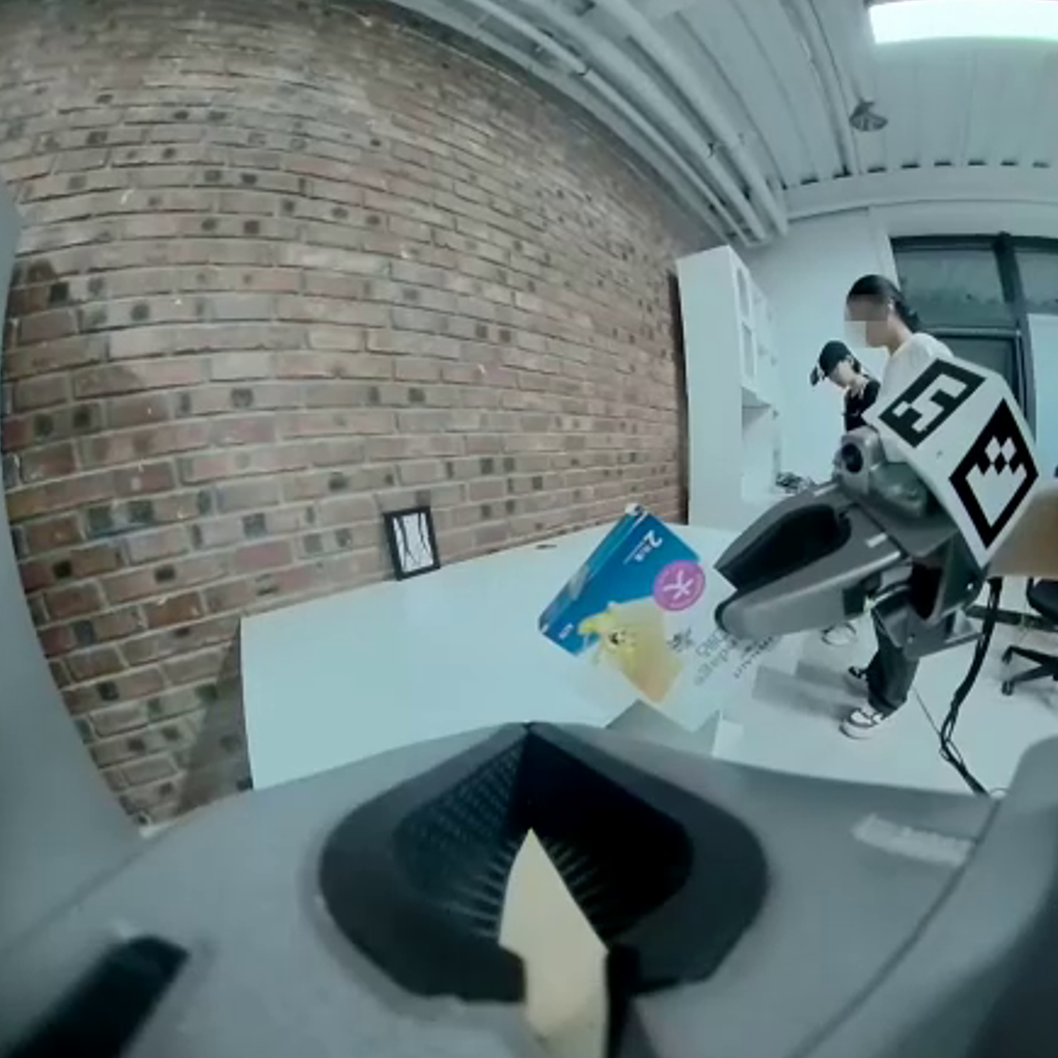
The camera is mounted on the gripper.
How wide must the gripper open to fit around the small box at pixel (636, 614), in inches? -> Roughly 3.6 inches
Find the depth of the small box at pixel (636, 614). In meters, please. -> Roughly 0.195 meters
